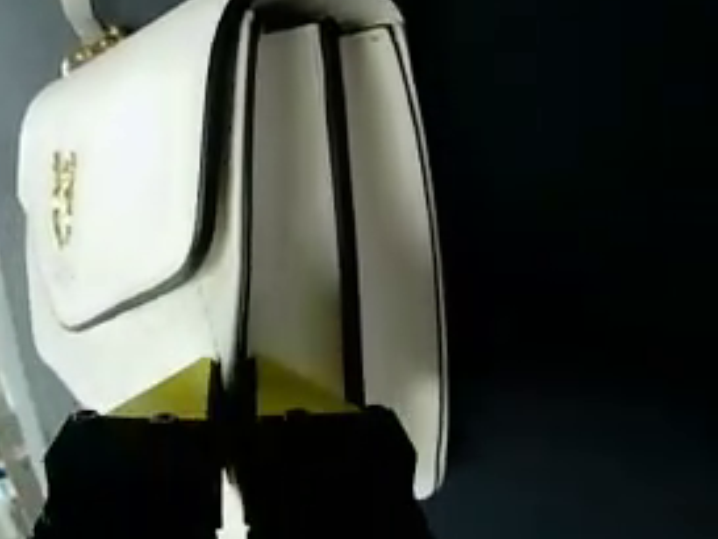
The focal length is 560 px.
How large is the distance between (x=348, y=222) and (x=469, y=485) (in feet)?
0.287

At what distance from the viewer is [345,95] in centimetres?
12.6

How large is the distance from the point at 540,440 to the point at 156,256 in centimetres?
10.5

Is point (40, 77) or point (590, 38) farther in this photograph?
point (40, 77)

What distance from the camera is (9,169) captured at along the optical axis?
47.1 centimetres

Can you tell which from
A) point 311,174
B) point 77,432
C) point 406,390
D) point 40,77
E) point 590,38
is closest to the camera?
point 77,432

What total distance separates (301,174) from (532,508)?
11.0 cm

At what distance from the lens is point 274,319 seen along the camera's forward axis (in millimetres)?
118

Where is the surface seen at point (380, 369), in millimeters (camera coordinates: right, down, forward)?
(6, 25, 138)

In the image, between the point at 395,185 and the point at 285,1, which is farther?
the point at 395,185

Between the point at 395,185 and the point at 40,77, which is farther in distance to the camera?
the point at 40,77

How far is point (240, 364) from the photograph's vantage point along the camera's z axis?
109mm

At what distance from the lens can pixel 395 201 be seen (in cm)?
13.1

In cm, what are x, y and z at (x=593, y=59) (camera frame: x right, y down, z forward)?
(4.9, -3.9, 10.1)

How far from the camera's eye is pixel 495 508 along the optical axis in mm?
149

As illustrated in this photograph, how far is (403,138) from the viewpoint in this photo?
0.129m

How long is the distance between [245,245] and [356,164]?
0.118ft

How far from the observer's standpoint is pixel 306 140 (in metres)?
0.120

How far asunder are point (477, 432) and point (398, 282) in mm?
51

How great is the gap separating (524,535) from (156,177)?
0.454 ft

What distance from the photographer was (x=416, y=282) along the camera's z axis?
0.135m

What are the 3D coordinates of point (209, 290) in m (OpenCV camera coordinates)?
(-0.030, 0.005, 0.112)

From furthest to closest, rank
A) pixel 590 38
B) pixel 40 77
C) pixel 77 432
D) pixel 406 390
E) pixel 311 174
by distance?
1. pixel 40 77
2. pixel 406 390
3. pixel 311 174
4. pixel 590 38
5. pixel 77 432
